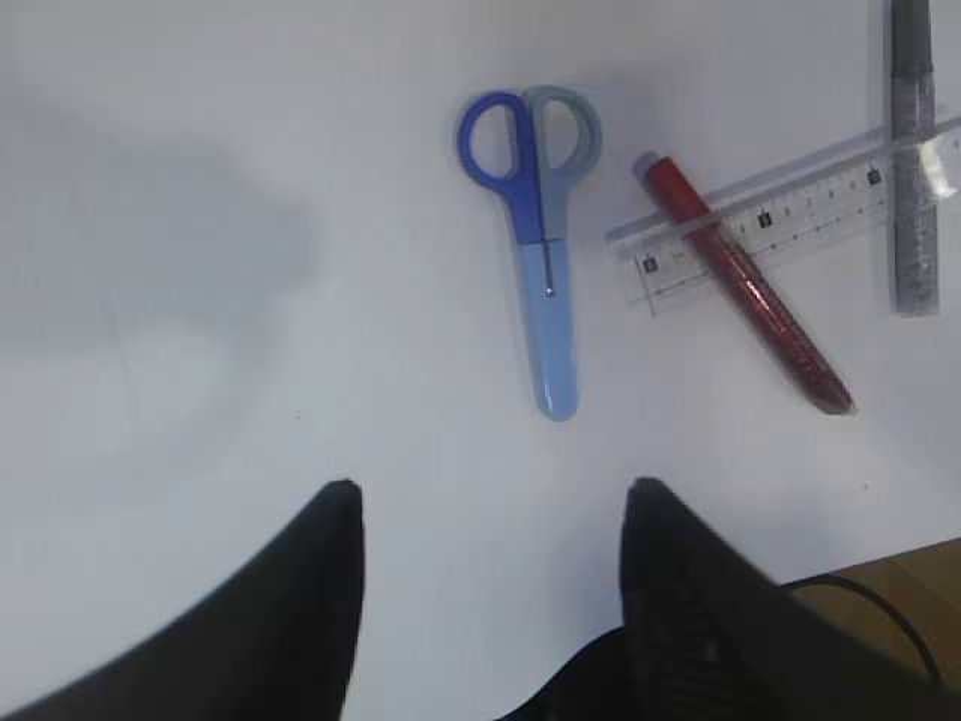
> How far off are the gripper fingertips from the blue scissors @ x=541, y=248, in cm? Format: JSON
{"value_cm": 16.4}
